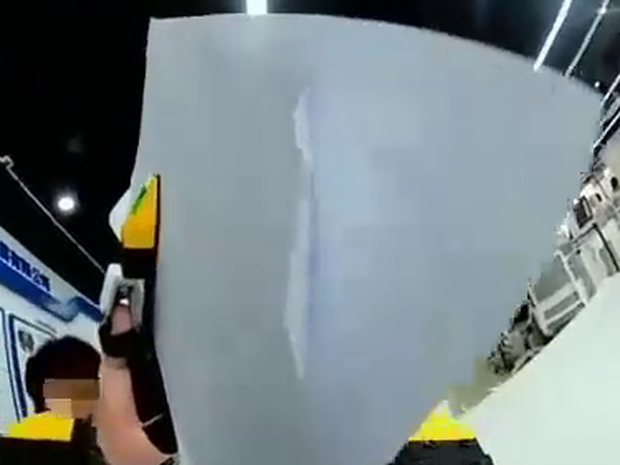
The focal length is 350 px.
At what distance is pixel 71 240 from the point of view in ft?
9.071

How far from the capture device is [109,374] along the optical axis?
8.34 inches

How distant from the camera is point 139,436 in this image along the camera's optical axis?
19.0cm

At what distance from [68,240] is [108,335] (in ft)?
10.965

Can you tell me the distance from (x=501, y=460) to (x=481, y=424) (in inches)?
7.31

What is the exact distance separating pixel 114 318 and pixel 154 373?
1.92 inches

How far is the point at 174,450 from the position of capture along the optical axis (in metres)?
0.194

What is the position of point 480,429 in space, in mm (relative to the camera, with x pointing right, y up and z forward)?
(286, -294, 438)

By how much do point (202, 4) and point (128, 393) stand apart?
7.305ft

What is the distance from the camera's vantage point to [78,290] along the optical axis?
113.96 inches

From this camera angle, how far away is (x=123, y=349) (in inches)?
8.40

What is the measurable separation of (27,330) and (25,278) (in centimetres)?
44.0

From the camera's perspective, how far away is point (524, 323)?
2.977 meters

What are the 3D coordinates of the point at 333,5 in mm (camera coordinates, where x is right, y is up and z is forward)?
(248, 1608, 2111)

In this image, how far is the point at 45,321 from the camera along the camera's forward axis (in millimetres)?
1985

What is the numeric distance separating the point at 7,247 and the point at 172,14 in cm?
195.1

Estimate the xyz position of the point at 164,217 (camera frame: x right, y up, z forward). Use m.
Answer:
(-0.086, 0.010, 0.195)

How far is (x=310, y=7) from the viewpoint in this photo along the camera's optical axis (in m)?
2.065
